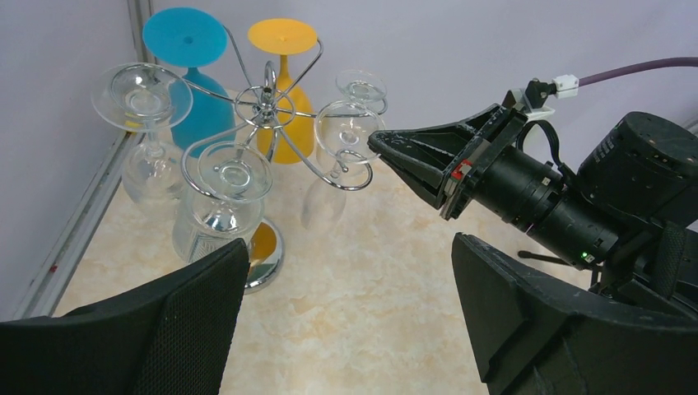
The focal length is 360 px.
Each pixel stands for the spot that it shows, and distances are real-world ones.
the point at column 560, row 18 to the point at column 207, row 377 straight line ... 801 mm
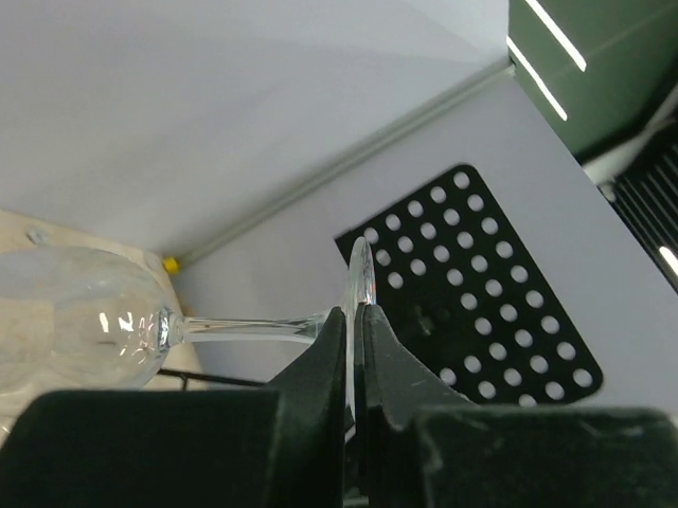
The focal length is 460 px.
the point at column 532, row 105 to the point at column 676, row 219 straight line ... 2302 mm
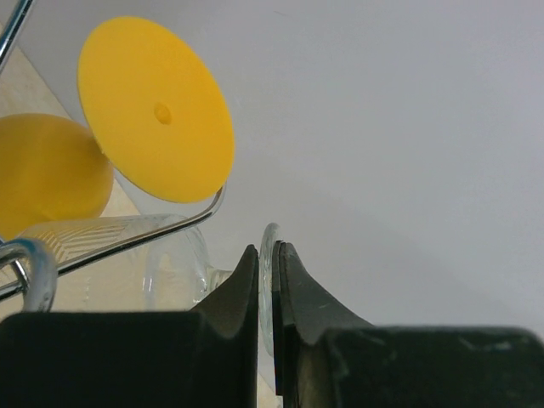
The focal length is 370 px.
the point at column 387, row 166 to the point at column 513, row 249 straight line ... 215 mm
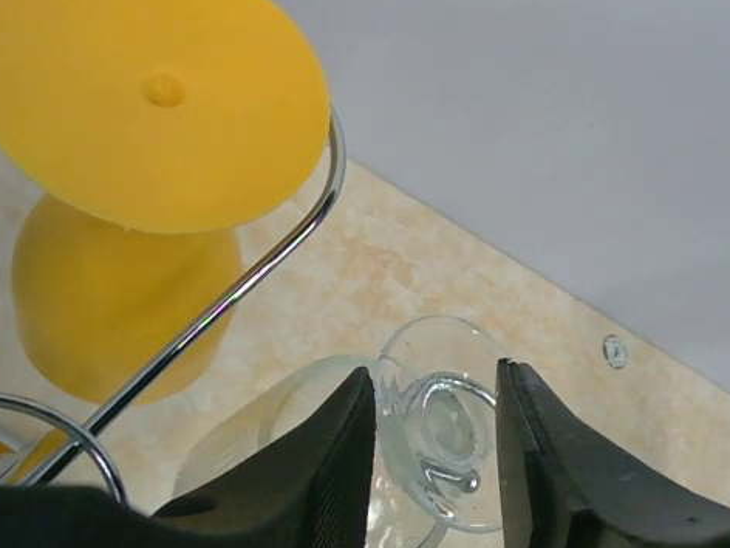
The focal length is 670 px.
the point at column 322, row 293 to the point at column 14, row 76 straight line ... 424 mm
